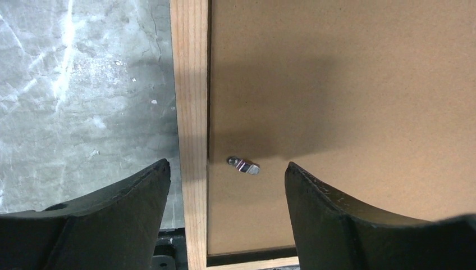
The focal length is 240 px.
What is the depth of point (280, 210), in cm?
19.3
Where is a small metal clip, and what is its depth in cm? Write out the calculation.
Position in the image: (247, 167)
Opposite edges: (226, 160), (259, 171)
Size in pixels = sqrt((259 - 226)^2 + (171 - 160)^2) = 35 px
True size: about 2.4 cm
Depth = focal length * true size / size in pixels = 240 * 2.4 / 35 = 16.5 cm
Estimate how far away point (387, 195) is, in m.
0.216
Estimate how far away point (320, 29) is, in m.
0.119
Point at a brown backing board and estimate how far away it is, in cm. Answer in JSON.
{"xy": [342, 90], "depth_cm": 14.1}
